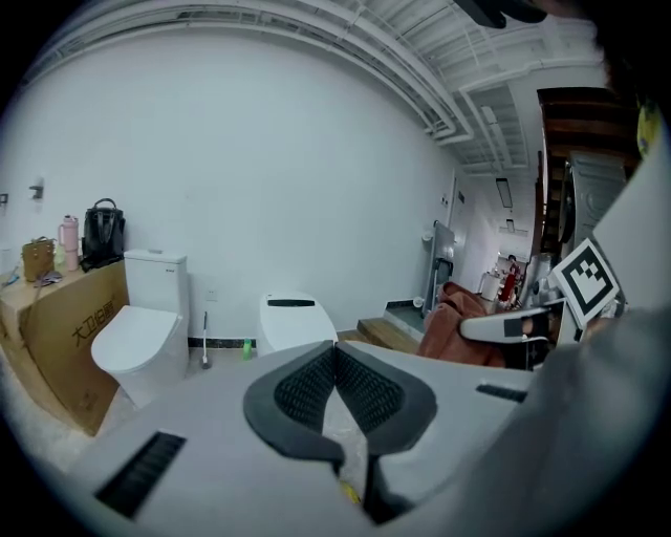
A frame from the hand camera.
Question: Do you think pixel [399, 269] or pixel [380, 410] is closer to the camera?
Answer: pixel [380, 410]

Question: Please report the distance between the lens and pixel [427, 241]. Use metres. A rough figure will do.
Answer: roughly 1.8 meters

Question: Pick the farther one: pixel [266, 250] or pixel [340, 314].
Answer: pixel [340, 314]

